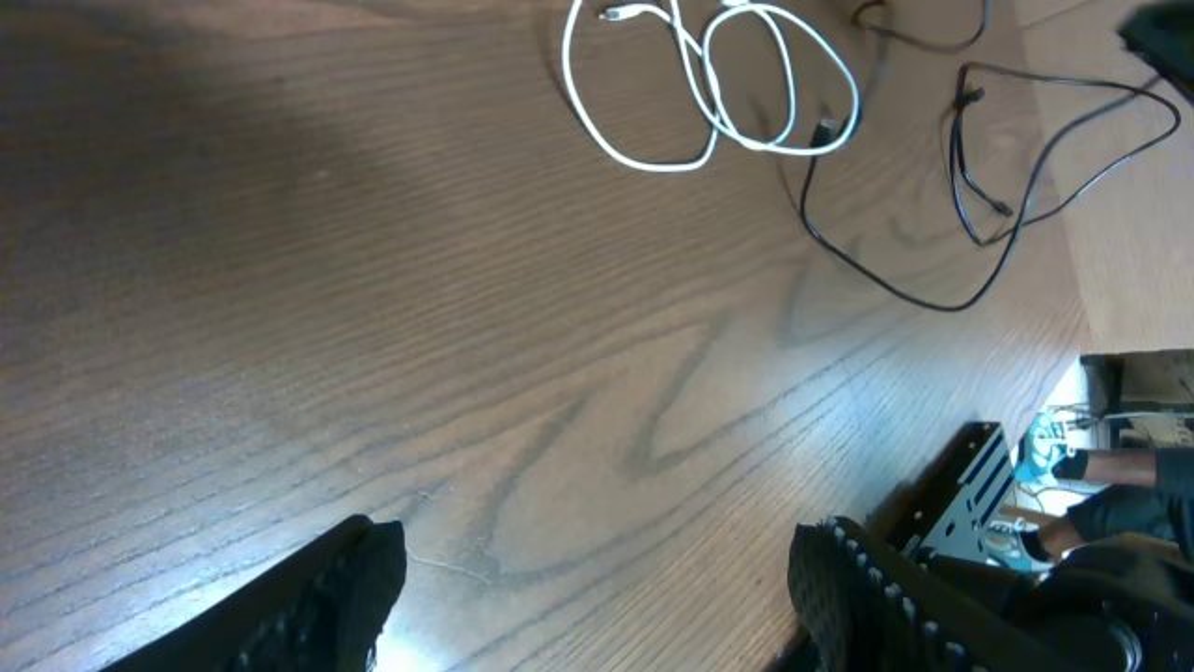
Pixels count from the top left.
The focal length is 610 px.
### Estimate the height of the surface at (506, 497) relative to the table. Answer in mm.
0 mm

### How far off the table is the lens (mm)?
239 mm

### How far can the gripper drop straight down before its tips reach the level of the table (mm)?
160 mm

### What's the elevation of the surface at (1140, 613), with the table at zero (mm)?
154 mm

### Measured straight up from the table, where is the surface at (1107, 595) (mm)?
142 mm

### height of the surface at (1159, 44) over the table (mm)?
178 mm

